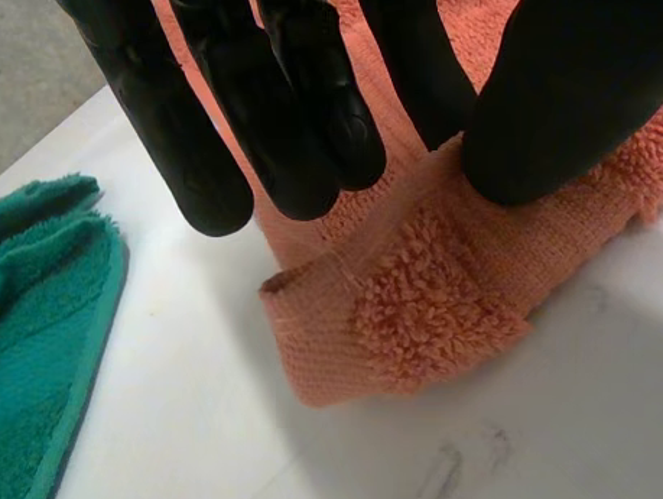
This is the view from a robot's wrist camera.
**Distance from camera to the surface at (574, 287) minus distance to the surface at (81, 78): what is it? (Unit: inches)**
-18.0

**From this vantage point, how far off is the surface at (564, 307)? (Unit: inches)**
4.3

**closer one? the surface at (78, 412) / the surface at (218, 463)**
surface at (218, 463)

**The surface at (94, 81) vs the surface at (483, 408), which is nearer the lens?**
surface at (483, 408)

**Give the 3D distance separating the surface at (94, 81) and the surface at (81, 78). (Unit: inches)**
0.5

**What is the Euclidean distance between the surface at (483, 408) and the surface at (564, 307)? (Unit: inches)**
1.0

